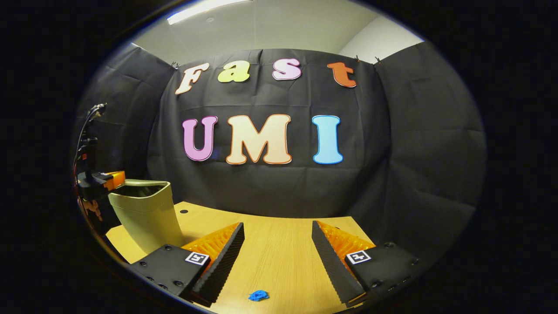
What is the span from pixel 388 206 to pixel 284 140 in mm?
712

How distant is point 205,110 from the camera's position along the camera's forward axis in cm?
73.8

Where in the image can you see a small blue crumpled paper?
[258,295]

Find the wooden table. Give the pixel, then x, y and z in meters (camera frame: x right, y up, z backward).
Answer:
(279,257), at (0.011, -0.315, -0.381)

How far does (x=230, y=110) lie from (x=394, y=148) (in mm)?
949

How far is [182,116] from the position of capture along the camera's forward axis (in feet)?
2.498

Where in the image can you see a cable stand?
(87, 139)

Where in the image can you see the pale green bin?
(146,213)

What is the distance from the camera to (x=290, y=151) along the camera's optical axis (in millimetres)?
681

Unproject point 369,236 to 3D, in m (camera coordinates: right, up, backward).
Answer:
(0.582, -0.460, -0.659)

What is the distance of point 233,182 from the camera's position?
73.4 cm

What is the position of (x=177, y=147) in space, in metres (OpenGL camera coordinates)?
(-0.635, 0.171, -0.759)

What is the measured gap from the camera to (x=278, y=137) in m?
0.685

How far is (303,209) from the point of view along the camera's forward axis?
27.57 inches

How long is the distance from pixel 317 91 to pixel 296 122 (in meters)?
0.255

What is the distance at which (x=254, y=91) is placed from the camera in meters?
0.711

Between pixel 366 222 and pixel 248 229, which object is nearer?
pixel 248 229

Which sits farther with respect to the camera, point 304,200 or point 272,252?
point 304,200

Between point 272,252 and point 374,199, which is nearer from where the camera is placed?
point 272,252

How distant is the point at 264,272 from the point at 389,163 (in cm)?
81.4

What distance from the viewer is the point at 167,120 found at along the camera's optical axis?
2.548 feet
